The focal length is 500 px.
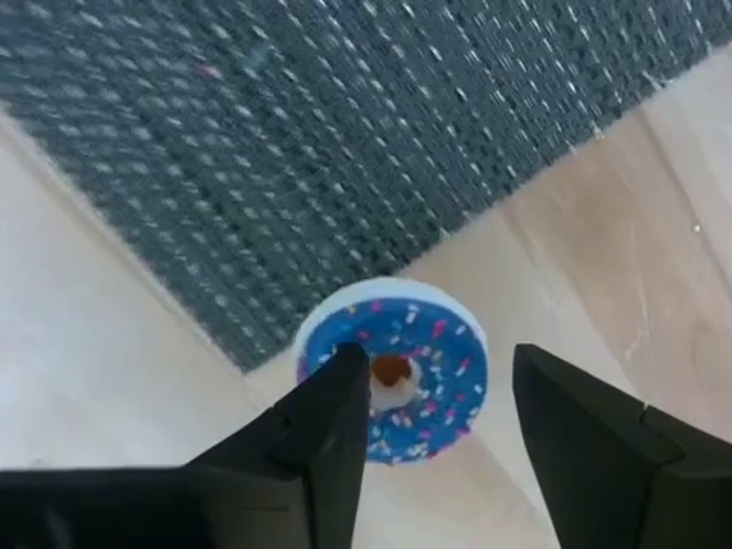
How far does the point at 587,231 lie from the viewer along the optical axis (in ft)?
0.393

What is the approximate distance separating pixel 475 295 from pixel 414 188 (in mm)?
32

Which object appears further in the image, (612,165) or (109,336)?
(109,336)

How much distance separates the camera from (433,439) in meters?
0.114

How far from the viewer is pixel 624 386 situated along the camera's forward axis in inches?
5.22

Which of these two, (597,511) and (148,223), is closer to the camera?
(597,511)

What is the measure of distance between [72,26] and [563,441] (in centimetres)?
13.1

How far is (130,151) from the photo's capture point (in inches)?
4.70

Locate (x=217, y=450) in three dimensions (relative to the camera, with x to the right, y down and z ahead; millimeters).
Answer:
(-19, 22, 63)

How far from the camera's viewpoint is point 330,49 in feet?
0.361

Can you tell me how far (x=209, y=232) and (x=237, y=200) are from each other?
11 mm

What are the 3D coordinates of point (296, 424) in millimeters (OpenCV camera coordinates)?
(-10, 21, 69)

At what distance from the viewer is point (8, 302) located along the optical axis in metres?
0.134

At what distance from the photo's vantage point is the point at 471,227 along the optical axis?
0.121 meters

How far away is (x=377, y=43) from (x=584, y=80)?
0.156ft

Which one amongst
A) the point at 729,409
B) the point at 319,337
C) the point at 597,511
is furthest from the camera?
the point at 729,409

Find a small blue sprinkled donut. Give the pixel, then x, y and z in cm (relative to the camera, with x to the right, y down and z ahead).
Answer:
(432,400), at (1.5, 2.9, 11.2)

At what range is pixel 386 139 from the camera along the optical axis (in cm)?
11.5
